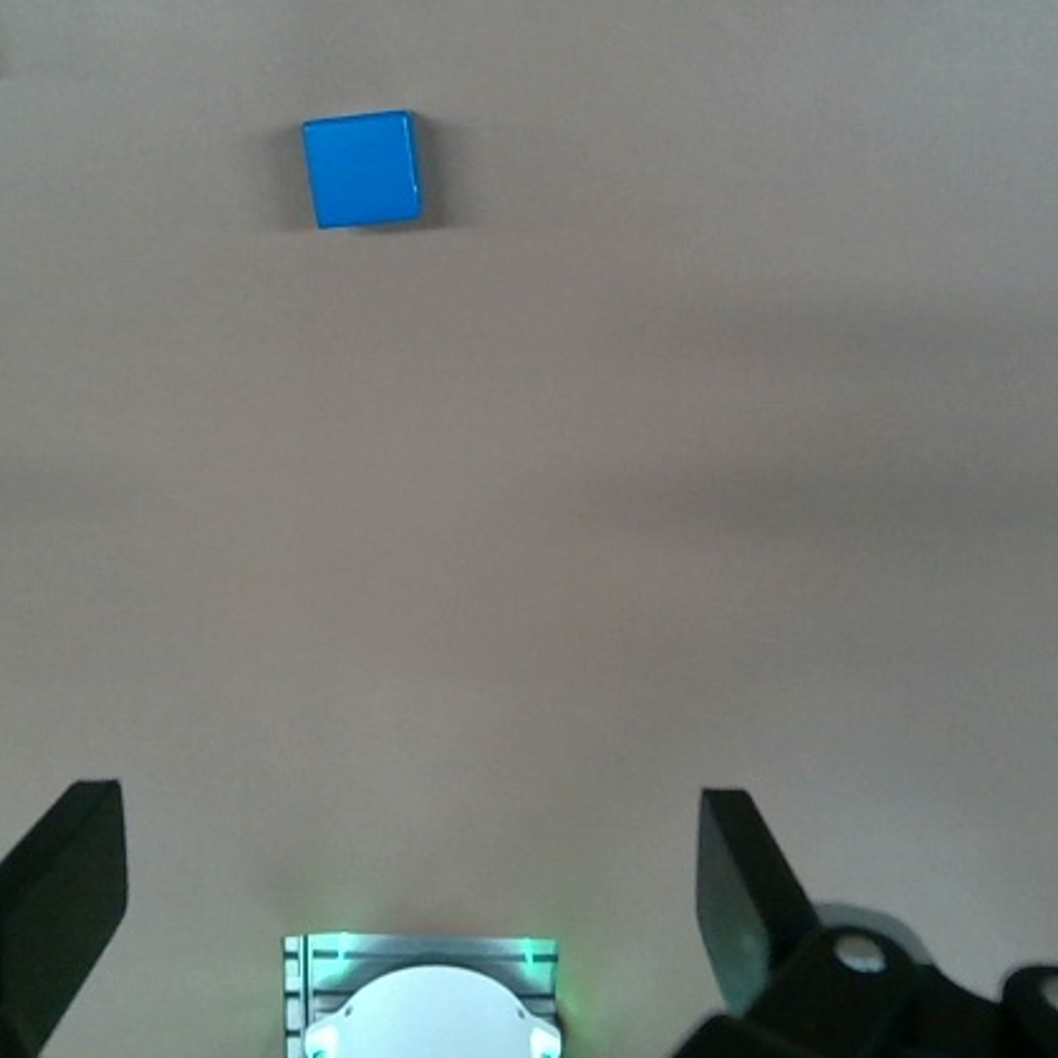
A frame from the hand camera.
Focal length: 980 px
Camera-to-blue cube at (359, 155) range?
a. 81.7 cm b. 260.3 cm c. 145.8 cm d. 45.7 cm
d. 45.7 cm

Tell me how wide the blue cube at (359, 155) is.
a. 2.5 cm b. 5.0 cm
b. 5.0 cm

